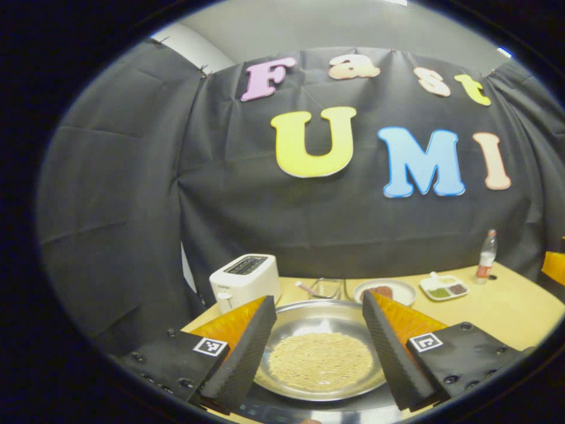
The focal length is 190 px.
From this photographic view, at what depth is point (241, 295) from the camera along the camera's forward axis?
1.364ft

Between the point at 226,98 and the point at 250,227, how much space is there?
0.794m

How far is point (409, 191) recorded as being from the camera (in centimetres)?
57.7

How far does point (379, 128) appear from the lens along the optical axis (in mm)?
604

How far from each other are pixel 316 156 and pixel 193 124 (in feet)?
2.359

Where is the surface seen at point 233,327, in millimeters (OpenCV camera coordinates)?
(-33, 79, 92)

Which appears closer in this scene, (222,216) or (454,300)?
(454,300)

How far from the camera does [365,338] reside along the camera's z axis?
27.6 cm

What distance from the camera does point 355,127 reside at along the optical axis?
0.635 m

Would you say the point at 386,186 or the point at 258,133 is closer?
the point at 386,186

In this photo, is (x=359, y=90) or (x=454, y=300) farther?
(x=359, y=90)

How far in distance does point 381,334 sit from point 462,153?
0.868m

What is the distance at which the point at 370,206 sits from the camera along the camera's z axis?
63.2 cm

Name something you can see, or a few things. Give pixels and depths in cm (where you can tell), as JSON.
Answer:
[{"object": "steel pot", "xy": [321, 353], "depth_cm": 26.3}, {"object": "dark induction cooktop", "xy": [289, 410]}]

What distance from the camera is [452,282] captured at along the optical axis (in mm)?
408

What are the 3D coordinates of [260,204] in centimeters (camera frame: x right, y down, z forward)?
(-9.0, -3.6, 76.0)

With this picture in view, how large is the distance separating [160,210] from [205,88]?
860 mm

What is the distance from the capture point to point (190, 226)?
0.857m
